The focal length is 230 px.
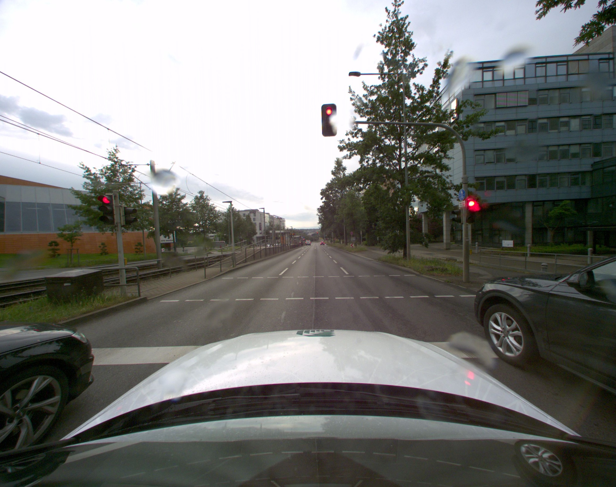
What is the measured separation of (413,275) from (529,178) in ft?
101

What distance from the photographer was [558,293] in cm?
231

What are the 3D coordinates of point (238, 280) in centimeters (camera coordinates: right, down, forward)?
(-312, 160, 974)

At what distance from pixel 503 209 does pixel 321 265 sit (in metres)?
35.0

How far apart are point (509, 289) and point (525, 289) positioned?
23cm

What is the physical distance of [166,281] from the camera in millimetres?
9936

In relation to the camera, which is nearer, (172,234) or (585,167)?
(585,167)

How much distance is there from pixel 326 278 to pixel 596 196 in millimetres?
39159

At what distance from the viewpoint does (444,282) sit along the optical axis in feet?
27.8

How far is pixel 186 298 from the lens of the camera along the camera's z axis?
6732 millimetres

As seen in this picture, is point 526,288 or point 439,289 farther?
point 439,289

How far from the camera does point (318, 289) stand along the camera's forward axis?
7.61 metres

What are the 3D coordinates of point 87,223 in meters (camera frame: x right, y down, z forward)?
(-25.68, -2.09, 26.31)

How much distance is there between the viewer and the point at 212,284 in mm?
8974

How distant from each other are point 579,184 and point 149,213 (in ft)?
190

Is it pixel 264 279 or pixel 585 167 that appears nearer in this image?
pixel 264 279

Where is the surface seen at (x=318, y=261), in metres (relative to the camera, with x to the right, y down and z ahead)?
(0.54, 1.55, 19.03)

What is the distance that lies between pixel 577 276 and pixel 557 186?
39.0 meters

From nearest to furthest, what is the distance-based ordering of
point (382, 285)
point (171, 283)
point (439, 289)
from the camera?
point (439, 289) < point (382, 285) < point (171, 283)

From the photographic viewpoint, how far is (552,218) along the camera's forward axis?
2947 centimetres

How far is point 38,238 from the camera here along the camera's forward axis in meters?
34.7

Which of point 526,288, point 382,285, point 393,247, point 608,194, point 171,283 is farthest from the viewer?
point 608,194

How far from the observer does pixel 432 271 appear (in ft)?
35.3
